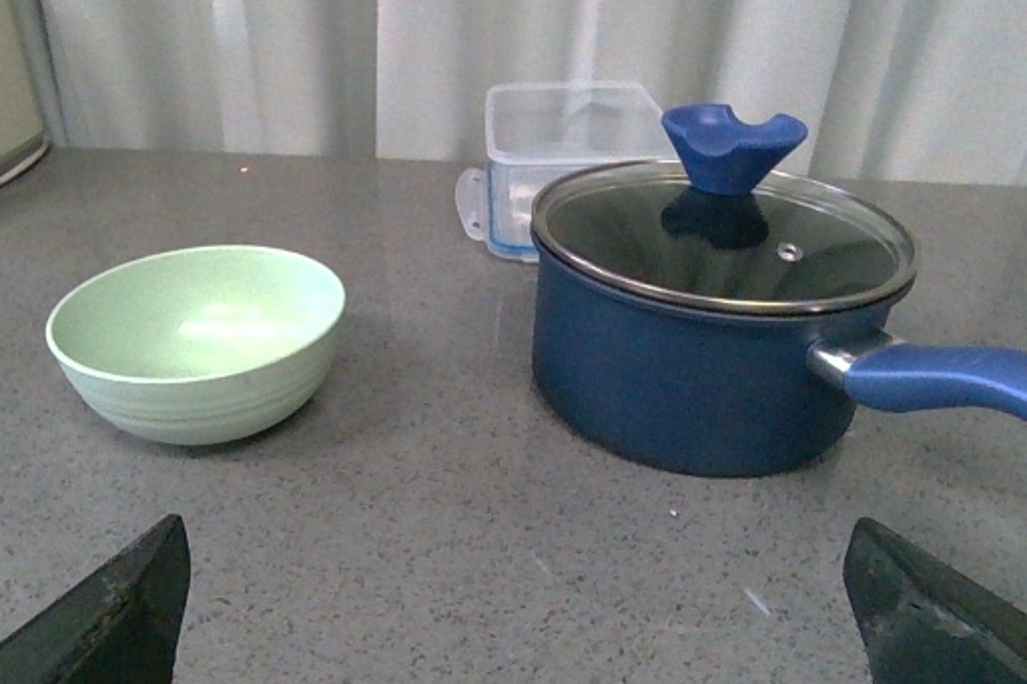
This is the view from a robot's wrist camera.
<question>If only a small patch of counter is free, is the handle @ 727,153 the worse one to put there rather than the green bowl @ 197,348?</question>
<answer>no</answer>
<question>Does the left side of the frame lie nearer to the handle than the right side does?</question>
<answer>no</answer>
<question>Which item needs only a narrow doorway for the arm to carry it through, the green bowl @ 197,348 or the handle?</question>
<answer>the handle</answer>
